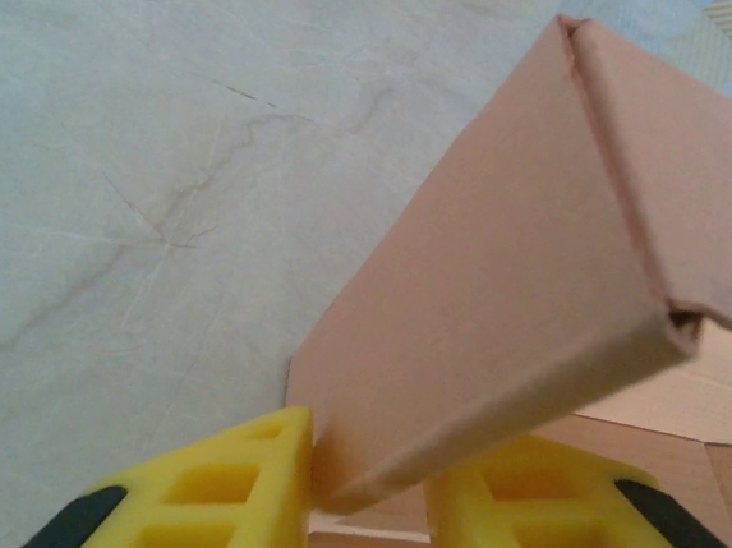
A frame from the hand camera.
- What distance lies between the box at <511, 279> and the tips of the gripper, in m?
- 0.053 metres
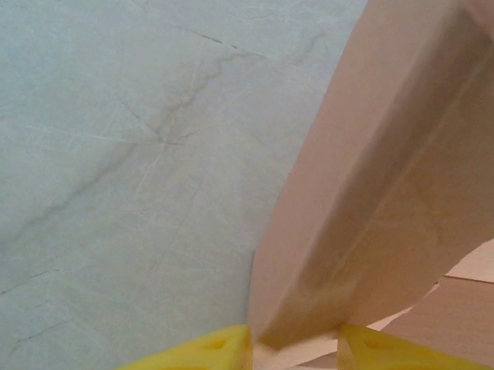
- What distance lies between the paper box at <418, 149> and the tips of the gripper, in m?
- 0.063 metres
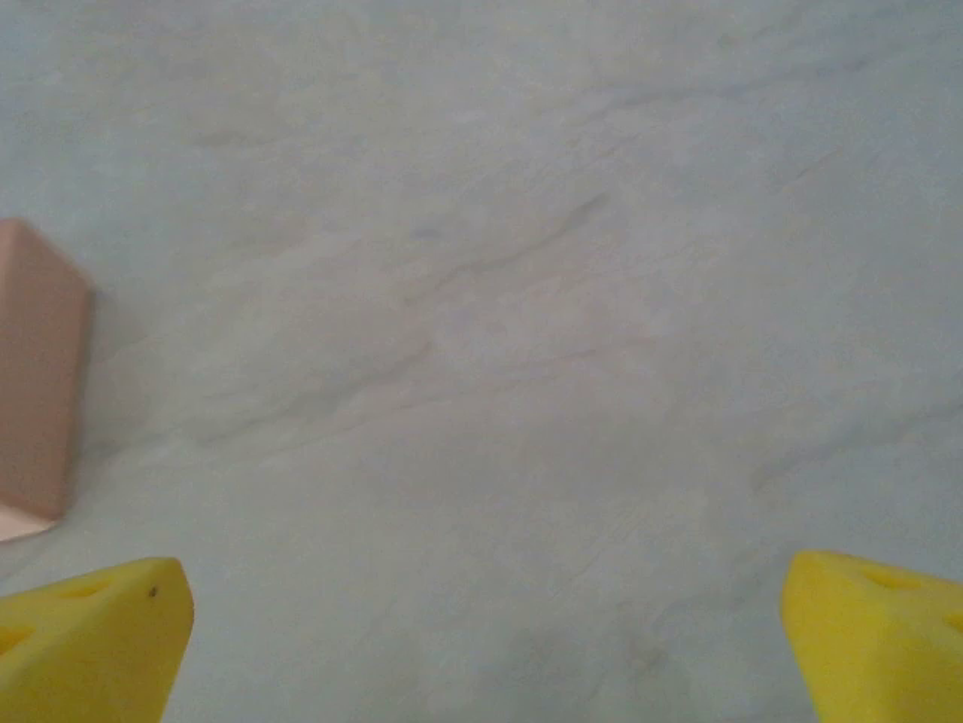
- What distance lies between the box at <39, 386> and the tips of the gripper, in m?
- 0.193 metres
